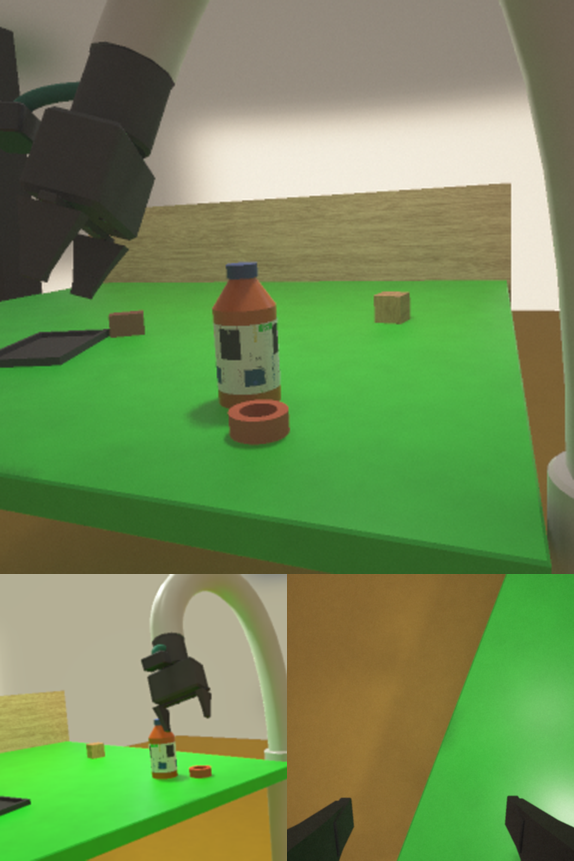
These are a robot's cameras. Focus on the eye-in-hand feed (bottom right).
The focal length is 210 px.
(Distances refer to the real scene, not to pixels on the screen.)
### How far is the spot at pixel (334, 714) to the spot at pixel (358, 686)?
20.8 centimetres

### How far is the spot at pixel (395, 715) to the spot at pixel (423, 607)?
57.7 centimetres

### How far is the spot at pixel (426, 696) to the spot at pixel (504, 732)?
81.8 centimetres

